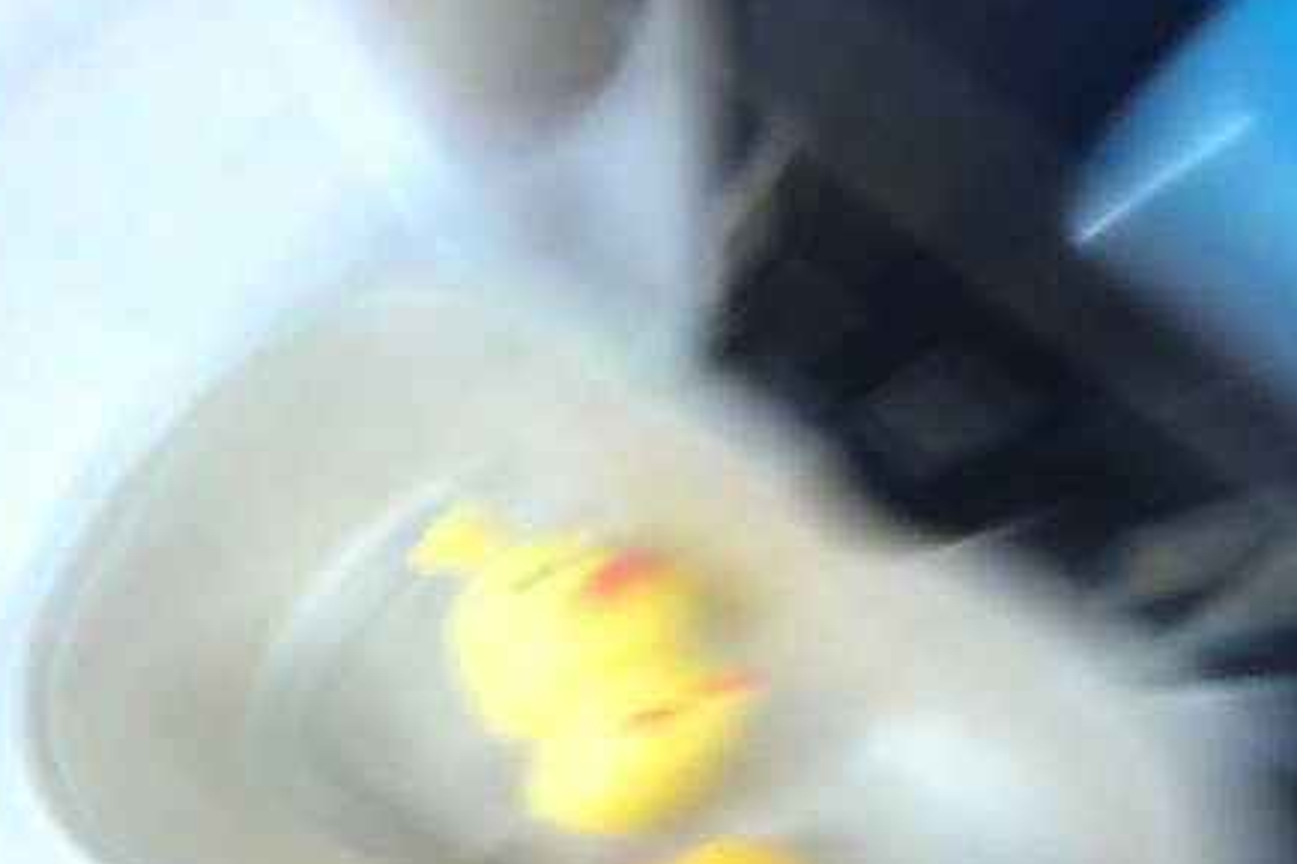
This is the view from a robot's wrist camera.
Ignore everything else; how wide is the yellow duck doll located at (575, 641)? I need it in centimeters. about 4.1 cm
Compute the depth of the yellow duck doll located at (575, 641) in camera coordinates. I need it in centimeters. about 21.9 cm
